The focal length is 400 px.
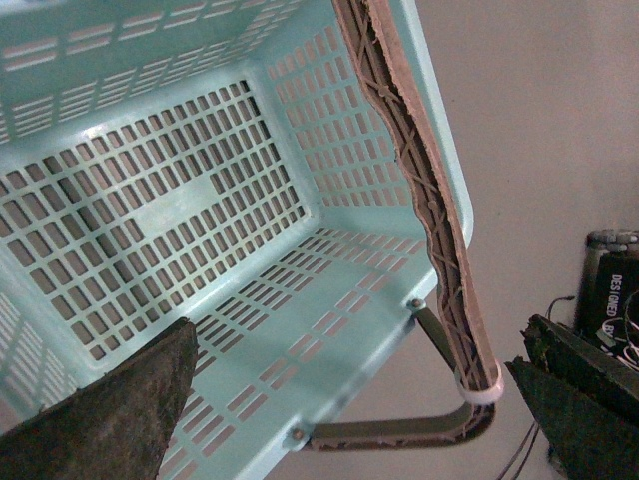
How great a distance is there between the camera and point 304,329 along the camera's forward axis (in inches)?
13.35

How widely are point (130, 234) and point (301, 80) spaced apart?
222mm

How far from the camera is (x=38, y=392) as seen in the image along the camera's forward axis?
0.251 m

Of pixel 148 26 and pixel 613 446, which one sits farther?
pixel 148 26

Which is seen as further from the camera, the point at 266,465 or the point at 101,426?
the point at 266,465

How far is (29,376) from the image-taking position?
25.4 centimetres

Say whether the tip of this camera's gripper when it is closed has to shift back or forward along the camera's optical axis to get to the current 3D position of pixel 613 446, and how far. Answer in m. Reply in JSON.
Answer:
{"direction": "back", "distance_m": 0.028}

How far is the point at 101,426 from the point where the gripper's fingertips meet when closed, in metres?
0.058

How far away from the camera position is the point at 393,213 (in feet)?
1.360

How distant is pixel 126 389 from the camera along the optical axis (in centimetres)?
7.4

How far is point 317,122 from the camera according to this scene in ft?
1.363

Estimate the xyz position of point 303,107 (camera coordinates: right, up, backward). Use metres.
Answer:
(-0.017, 0.143, -0.414)

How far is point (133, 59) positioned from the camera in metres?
0.265

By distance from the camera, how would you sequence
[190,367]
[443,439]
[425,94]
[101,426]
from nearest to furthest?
[101,426] → [190,367] → [443,439] → [425,94]

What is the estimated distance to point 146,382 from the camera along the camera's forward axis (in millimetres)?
79

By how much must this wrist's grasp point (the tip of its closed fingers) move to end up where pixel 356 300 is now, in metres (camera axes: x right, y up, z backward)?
(0.024, -0.027, -0.248)

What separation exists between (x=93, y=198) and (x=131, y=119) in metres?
0.079

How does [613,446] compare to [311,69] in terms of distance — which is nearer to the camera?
[613,446]

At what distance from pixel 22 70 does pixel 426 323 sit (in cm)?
29.2

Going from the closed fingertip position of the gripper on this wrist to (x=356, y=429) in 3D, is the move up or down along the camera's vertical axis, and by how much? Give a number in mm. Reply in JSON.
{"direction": "down", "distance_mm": 90}

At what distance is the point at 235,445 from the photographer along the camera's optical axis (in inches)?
10.07

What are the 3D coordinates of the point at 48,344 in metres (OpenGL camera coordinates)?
(-0.223, -0.082, -0.325)

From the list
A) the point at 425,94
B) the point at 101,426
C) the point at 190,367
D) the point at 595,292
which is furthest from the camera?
the point at 595,292

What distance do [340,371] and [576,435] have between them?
0.214 meters

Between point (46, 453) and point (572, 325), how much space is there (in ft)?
4.418

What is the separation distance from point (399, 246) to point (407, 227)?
2.4 cm

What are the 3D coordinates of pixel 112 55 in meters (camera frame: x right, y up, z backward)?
(-0.126, 0.116, -0.241)
